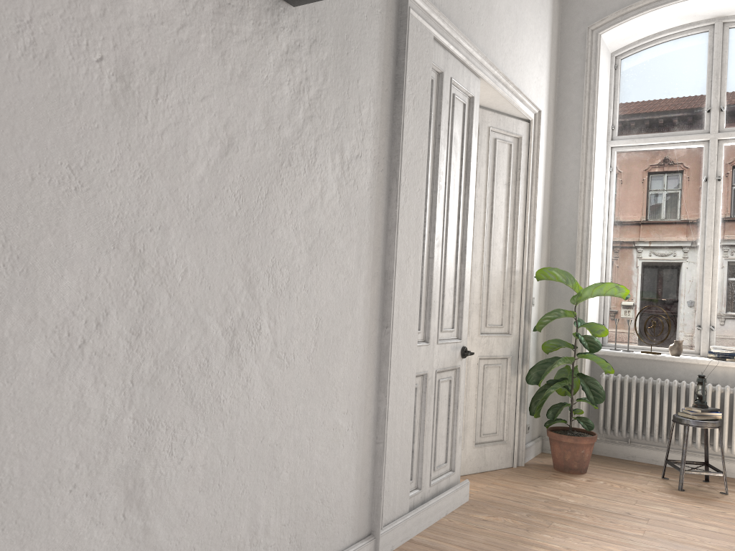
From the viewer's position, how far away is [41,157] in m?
1.65

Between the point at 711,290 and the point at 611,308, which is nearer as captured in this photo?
the point at 711,290

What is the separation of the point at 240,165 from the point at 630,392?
4.57 metres

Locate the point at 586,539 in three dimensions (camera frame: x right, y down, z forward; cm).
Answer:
(125, 148, 363)

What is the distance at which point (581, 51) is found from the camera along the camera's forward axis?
5709mm

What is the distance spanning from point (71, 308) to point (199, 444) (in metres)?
0.68

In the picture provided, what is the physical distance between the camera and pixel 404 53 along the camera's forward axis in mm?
3212

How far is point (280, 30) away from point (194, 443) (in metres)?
1.56

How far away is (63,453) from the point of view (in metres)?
1.73

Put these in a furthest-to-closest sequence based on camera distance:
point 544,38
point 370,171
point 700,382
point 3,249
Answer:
point 544,38 → point 700,382 → point 370,171 → point 3,249

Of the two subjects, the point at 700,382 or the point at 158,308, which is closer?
the point at 158,308

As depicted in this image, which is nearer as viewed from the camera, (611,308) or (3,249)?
(3,249)

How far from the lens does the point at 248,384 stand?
2366 mm

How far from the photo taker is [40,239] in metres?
1.66

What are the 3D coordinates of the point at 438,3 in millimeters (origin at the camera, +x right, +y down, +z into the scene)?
(408, -1586, 3632)

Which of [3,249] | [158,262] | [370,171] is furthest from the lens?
[370,171]

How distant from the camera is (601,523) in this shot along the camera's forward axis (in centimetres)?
393

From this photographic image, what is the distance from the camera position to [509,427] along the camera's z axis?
16.8 feet

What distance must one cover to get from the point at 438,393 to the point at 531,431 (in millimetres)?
1975

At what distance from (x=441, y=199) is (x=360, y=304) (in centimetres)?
109

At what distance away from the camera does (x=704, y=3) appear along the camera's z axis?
5336 mm

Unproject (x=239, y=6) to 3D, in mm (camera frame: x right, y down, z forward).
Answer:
(-453, -971, 2252)

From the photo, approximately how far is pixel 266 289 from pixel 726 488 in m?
4.07
